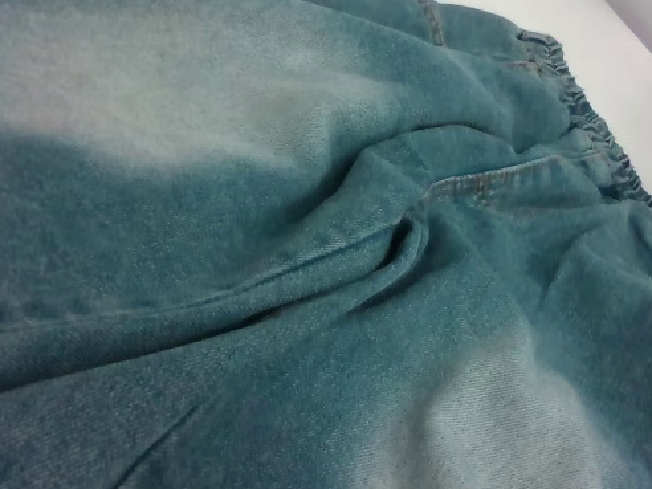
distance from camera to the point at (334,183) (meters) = 0.330
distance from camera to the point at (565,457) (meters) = 0.296
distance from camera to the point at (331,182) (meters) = 0.328
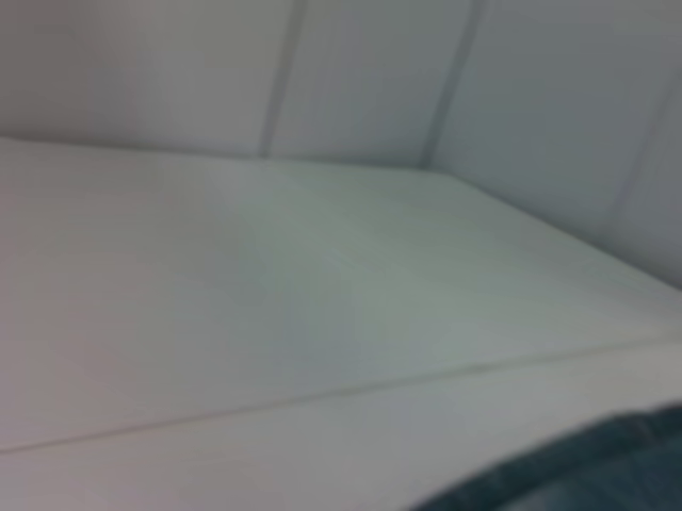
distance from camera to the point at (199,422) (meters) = 0.398
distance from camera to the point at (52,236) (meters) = 0.594
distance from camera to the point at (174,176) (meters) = 0.857
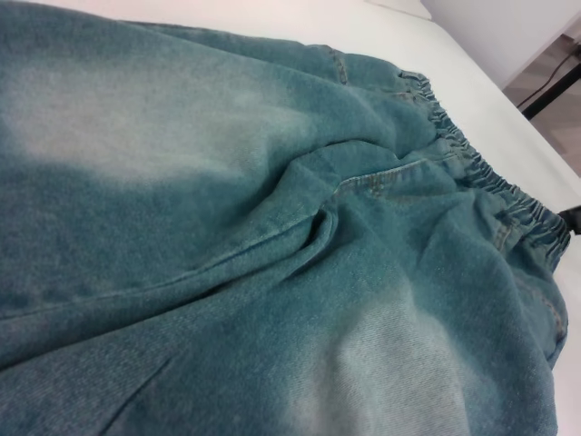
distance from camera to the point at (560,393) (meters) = 0.382
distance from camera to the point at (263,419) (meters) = 0.223
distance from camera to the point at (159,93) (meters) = 0.316
